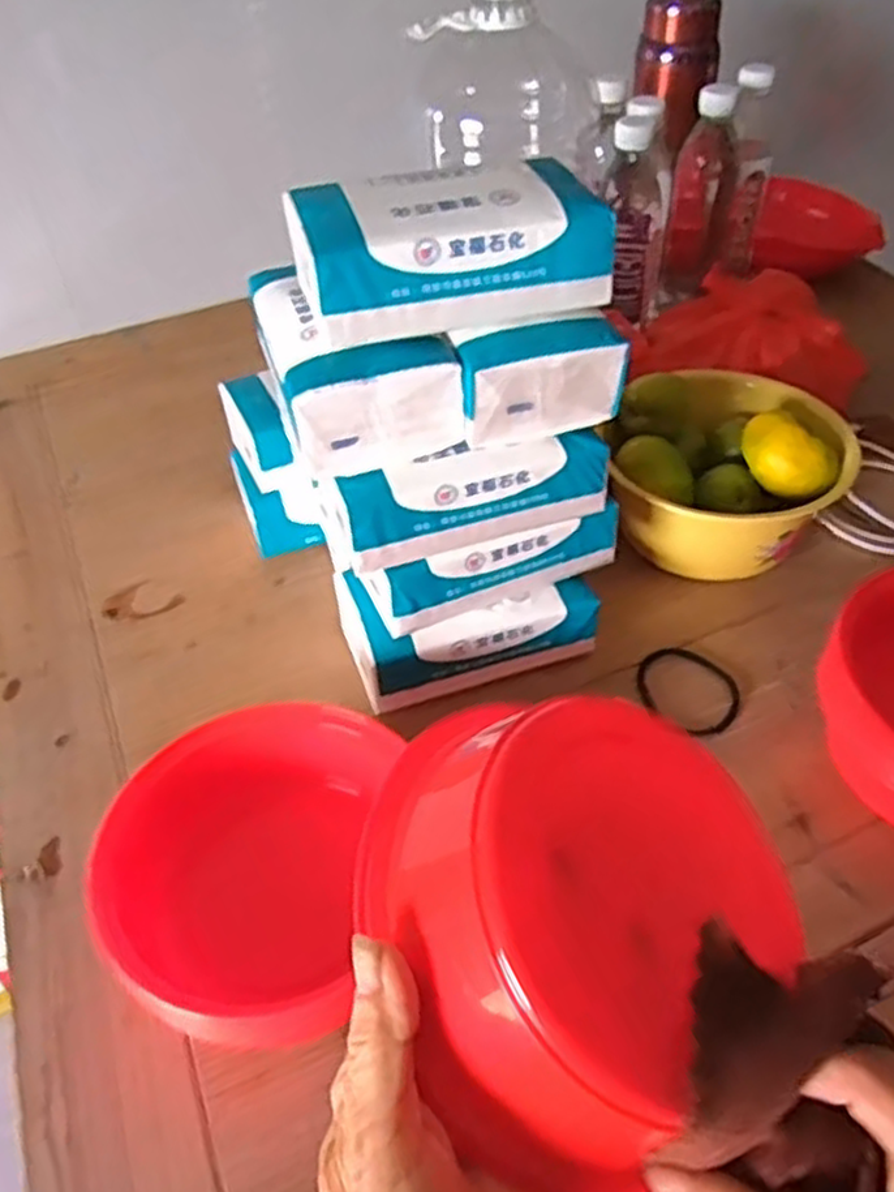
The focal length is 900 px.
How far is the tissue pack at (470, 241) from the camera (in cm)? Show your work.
Endpoints: (295, 270), (616, 224)
Actual size ≈ 17.2 cm
Size in the image = √((616 − 295)² + (270 − 224)²) = 324 px
Distance = focal length × actual size ÷ size in the image = 900 × 17.2 ÷ 324 = 47.8 cm
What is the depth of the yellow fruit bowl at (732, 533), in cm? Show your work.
Endpoints: (610, 471), (860, 471)
Actual size ≈ 18.7 cm
Size in the image = 860 − 610 = 250 px
Distance = focal length × actual size ÷ size in the image = 900 × 18.7 ÷ 250 = 67.3 cm
